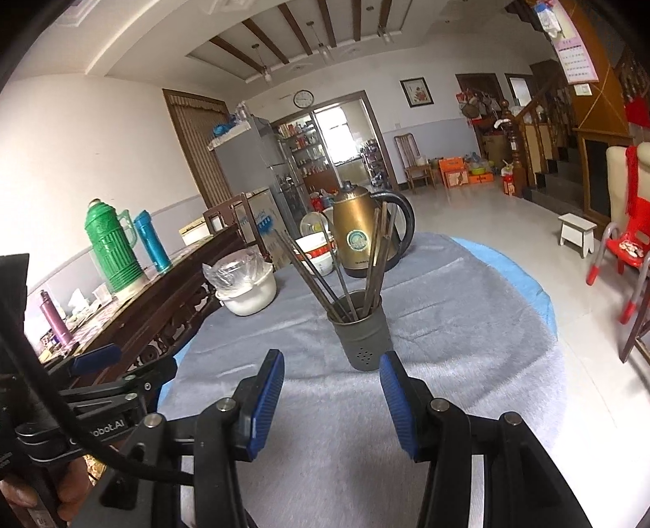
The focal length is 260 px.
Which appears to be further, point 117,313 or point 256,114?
point 256,114

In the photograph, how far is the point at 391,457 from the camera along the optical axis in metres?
0.22

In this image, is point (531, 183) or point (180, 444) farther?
point (531, 183)

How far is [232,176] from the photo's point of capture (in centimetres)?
296.9

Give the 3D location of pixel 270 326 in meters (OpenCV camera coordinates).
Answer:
(-0.128, 0.147, 0.580)

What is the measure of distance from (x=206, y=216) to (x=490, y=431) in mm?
2000

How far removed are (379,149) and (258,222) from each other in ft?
10.30

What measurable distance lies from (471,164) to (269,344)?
4.38 meters

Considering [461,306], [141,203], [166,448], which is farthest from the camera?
[141,203]

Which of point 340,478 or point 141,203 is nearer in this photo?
point 340,478

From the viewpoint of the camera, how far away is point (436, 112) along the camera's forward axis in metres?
3.79

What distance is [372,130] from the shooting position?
4.21m

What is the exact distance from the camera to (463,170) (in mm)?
3554

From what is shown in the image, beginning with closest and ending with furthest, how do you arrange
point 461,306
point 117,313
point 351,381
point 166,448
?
point 166,448 → point 351,381 → point 461,306 → point 117,313

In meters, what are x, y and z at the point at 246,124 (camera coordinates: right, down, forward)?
(-0.948, -1.704, 2.675)

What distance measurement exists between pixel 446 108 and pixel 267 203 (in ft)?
12.40

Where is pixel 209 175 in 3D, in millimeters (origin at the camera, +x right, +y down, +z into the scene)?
(-1364, -1078, 2714)

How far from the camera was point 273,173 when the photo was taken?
9.642 ft

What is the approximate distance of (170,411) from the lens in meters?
0.40

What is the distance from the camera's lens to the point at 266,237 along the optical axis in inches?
92.10

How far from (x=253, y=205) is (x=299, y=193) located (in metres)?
1.66

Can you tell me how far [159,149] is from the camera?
193.6cm

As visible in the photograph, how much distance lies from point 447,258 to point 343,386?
0.41m
